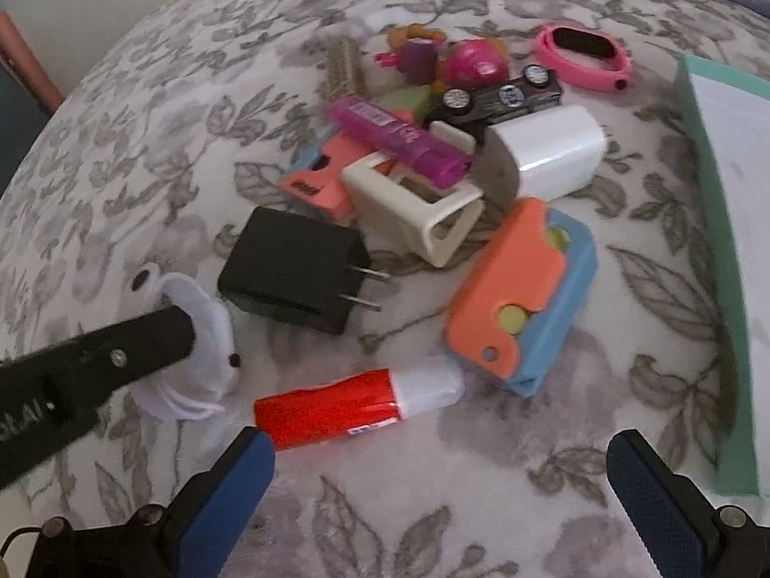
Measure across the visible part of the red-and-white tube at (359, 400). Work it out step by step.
Real span ≈ 1.9 cm
Opposite edges: (353, 376), (367, 430)
Apparent span = √((367 - 353)² + (430 - 376)²) = 56 px
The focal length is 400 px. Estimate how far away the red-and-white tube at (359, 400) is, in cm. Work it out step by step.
Depth = focal length · real span / apparent span = 400 · 1.9 / 56 = 13.6 cm
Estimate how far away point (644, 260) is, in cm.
15.6
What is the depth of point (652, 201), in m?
0.166
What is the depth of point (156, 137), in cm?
24.1
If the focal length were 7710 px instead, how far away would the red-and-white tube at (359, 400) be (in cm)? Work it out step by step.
Depth = focal length · real span / apparent span = 7710 · 1.9 / 56 = 261.6 cm
